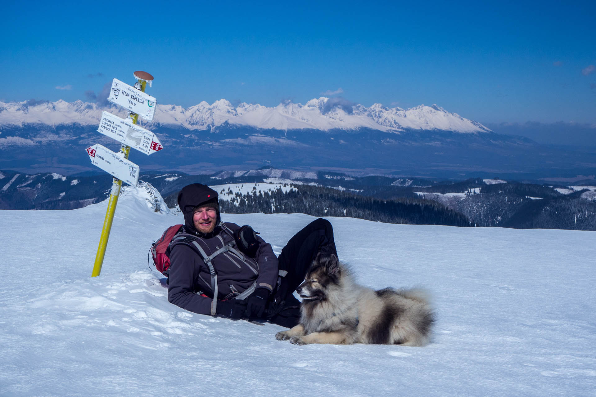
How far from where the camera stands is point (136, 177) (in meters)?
5.87

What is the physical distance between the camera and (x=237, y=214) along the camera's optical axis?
2295 centimetres

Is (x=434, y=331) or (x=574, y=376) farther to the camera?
(x=434, y=331)

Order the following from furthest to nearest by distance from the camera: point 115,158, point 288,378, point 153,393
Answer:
point 115,158, point 288,378, point 153,393

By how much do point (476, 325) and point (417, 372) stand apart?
8.26ft

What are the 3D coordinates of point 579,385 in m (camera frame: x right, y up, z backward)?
(2.25, -1.49, -3.08)

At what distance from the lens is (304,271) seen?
4.87 meters

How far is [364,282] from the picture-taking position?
775 centimetres

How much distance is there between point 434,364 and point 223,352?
6.12 feet

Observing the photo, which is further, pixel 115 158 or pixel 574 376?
pixel 115 158

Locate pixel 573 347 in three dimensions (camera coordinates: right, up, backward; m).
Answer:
(3.09, -1.66, -4.32)

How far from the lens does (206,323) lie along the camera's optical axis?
4.18 m

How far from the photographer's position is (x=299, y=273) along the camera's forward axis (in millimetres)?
4844

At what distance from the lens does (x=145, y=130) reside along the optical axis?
564 cm

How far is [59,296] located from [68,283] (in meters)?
0.61

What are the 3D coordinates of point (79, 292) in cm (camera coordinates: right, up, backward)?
(-237, -102, -420)

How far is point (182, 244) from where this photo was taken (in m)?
4.25

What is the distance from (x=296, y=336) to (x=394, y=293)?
1.17 metres

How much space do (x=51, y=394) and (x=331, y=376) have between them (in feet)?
5.95

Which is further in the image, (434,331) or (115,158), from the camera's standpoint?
(115,158)

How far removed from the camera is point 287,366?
10.1 ft

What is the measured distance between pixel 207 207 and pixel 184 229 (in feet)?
1.54

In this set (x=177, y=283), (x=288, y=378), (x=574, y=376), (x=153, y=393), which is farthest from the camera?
(x=177, y=283)
